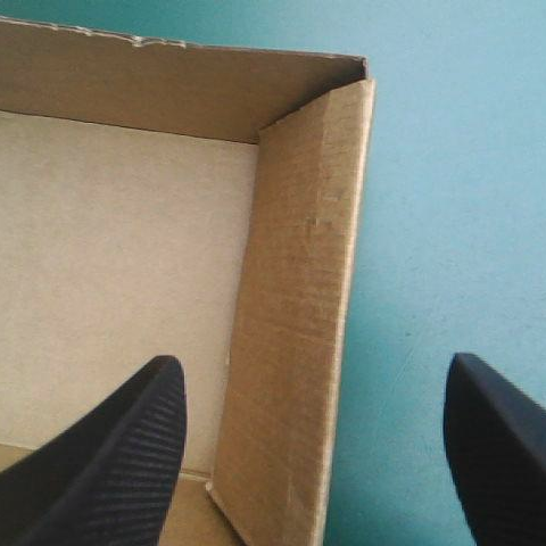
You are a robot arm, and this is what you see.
**Question:** Check whether the box seen at column 151, row 193 lies right of the TCP. (yes/no)
**Answer:** no

**Question:** Measured only along the gripper's pointing direction, how far away from the fingertips is the box seen at column 151, row 193 in cm?
**Answer:** about 19 centimetres

